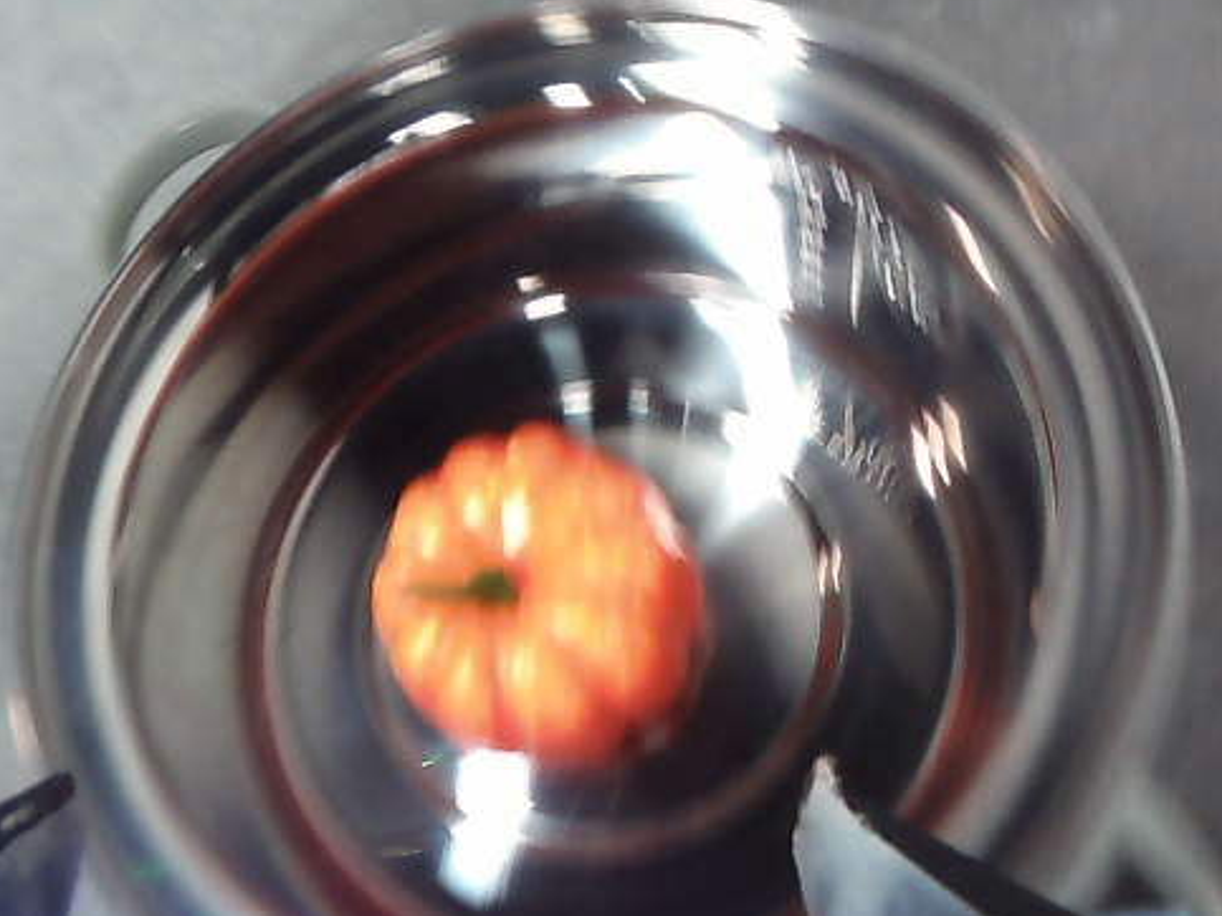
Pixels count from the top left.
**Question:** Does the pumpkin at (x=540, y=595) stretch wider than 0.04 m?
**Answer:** yes

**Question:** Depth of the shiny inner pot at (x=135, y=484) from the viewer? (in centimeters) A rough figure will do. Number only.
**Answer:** 27

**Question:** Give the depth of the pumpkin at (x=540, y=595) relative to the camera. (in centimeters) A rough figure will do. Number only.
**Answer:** 25

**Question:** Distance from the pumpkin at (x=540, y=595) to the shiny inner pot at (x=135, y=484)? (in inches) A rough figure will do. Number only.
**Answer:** 4

